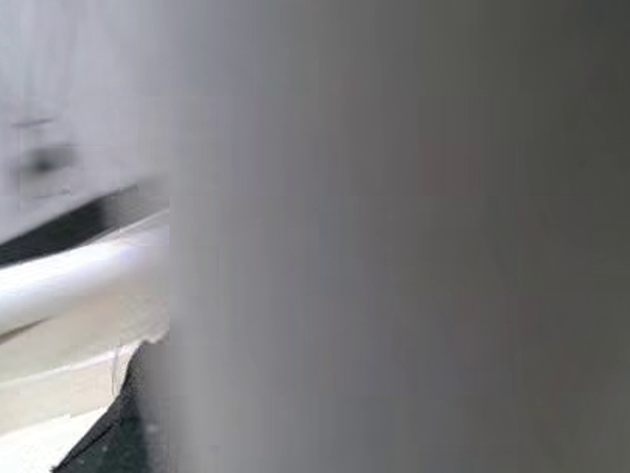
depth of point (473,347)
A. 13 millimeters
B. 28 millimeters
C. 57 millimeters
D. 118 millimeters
C
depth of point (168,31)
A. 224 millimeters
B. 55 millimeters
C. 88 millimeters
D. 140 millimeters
B
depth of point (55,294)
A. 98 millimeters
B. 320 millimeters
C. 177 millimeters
B
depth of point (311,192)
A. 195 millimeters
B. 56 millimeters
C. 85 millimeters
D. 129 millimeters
B
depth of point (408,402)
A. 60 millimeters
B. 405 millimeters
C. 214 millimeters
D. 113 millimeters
A
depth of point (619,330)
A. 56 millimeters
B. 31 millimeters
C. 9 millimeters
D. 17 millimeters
A
